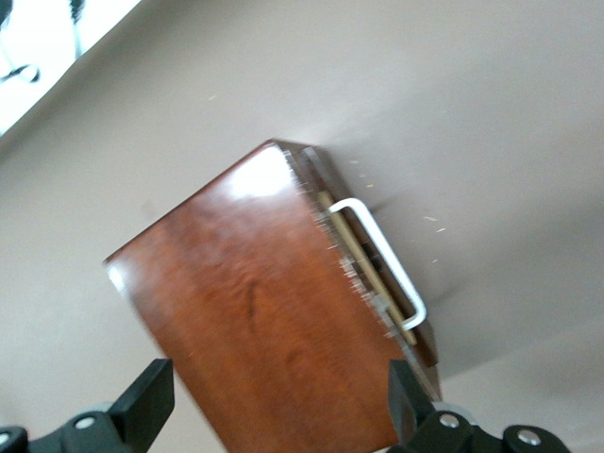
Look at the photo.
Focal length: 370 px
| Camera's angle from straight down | 17 deg |
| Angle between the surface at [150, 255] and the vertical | 89 deg |
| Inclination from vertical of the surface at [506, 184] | 90 deg |
